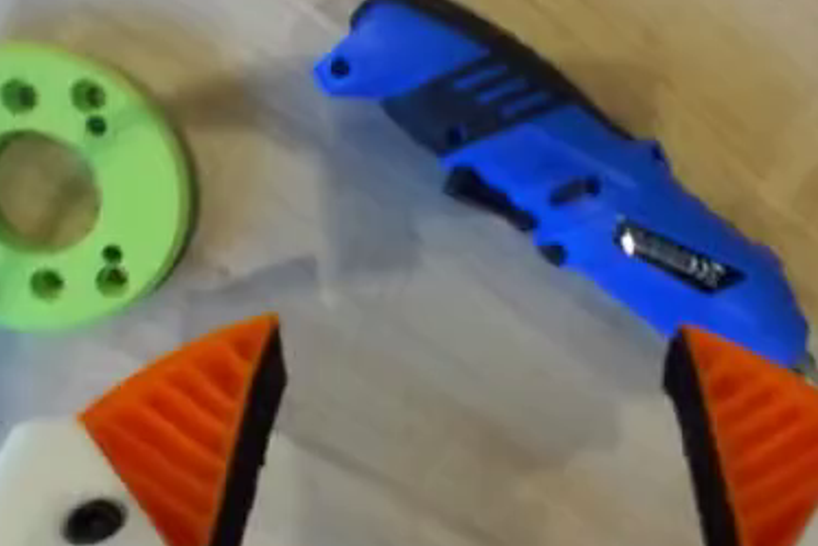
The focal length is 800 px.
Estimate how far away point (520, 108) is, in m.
0.255
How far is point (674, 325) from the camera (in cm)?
28.7
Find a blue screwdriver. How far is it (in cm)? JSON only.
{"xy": [564, 183], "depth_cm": 26.3}
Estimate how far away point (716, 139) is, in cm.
31.3
